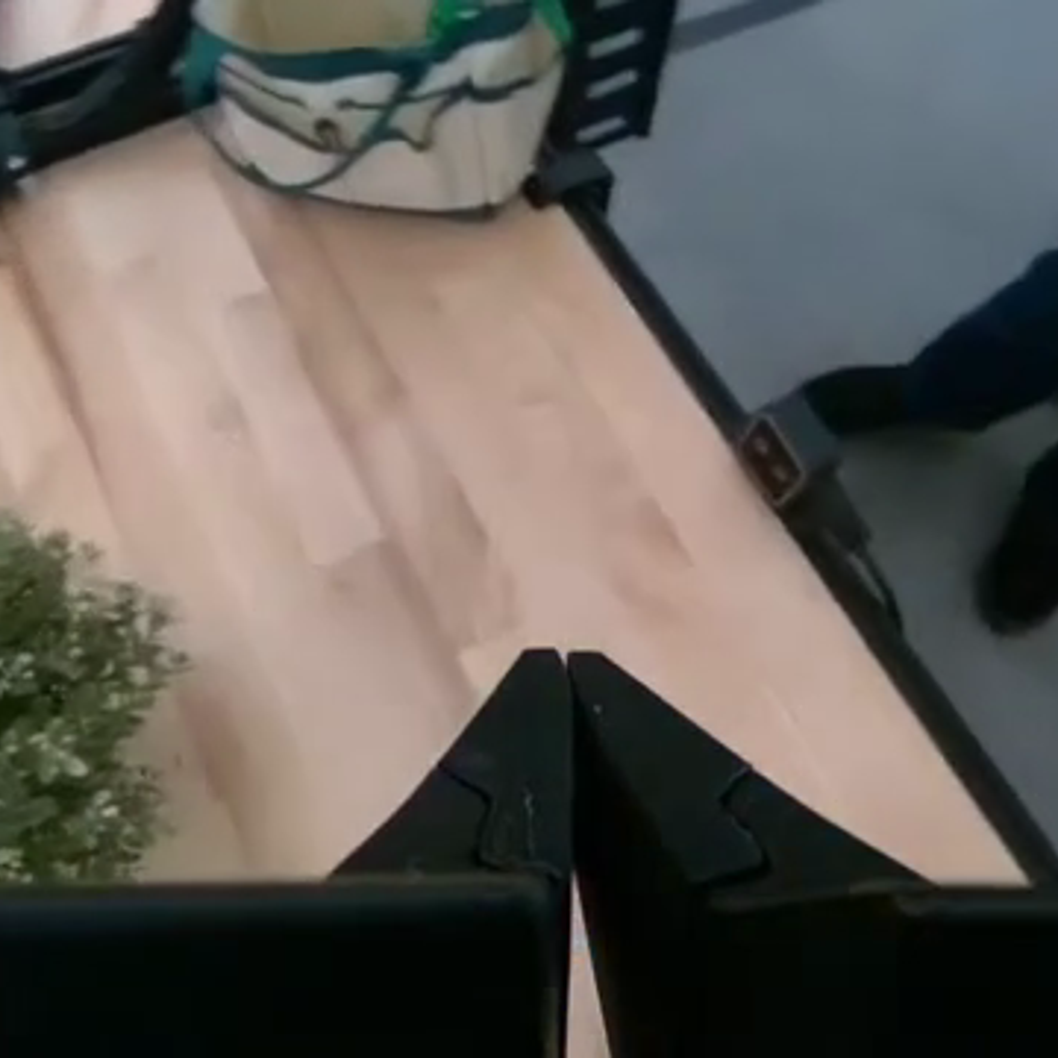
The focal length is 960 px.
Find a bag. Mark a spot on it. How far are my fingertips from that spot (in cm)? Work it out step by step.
Where the fingertips would meet: at (569, 704), depth ≈ 11.0 cm
Bag: at (386, 92), depth ≈ 50.2 cm
Ahead = object depth − fingertip depth = 50.2 − 11.0 = 39.2 cm
Right of the fingertips ≈ -6.0 cm
Down from the fingertips ≈ -25.5 cm
Distance = √(ahead² + right² + down²) = √(39.2² + (-6.0)² + (-25.5)²) = 47.1 cm
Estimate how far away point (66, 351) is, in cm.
58.4
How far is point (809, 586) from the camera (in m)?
0.519
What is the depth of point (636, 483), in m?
0.545
